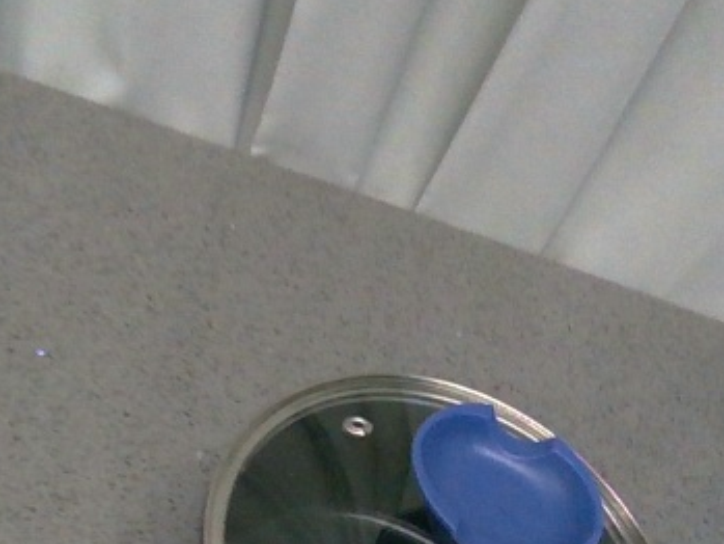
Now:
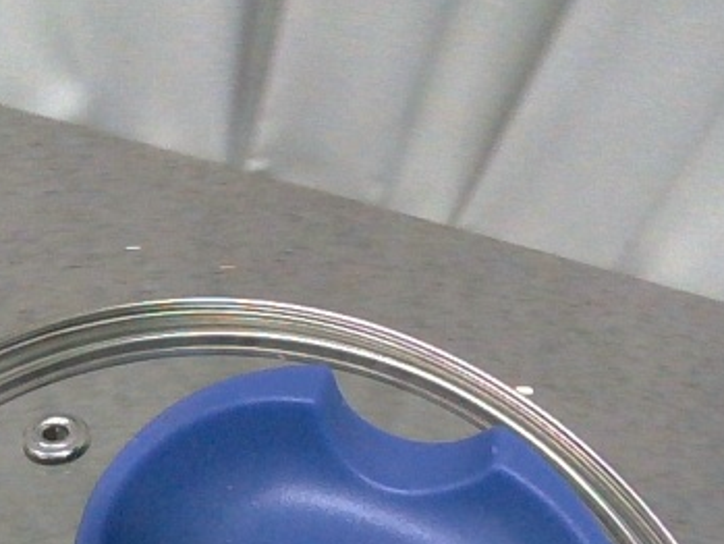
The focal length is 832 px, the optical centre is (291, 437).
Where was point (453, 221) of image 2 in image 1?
[413, 206]
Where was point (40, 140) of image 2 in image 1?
[86, 117]
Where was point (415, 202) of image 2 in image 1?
[384, 189]
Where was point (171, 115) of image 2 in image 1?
[192, 105]
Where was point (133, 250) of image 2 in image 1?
[161, 207]
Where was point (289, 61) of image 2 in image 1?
[290, 68]
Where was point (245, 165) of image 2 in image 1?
[249, 150]
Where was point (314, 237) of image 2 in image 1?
[302, 209]
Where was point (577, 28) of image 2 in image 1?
[512, 59]
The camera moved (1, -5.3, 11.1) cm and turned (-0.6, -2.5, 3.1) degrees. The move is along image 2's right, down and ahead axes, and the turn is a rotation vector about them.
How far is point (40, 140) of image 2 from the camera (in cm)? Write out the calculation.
Same point in image 1: (86, 117)
Lens distortion: small
Corrected for the turn = (86, 117) rotated by (0.6, 2.5, -3.1) degrees = (106, 121)
Parallax in x = 106 − 40 = 66 px
Pixels from centre = 106 − 291 = -185 px
Depth = (focal length × move right − pixels from centre × move ahead) ÷ parallax = (832 × 1 − (-185) × 11.1) ÷ 66 = (832 − (-2053.5)) ÷ 66 = 2885.5 ÷ 66 = 43.7 cm
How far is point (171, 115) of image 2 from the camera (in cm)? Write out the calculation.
Same point in image 1: (192, 105)
Lens distortion: small
Corrected for the turn = (192, 105) rotated by (0.6, 2.5, -3.1) degrees = (210, 101)
Parallax in x = 210 − 171 = 39 px
Pixels from centre = 210 − 291 = -81 px
Depth = (focal length × move right − pixels from centre × move ahead) ÷ parallax = (832 × 1 − (-81) × 11.1) ÷ 39 = (832 − (-899.1)) ÷ 39 = 1731.1 ÷ 39 = 44.4 cm
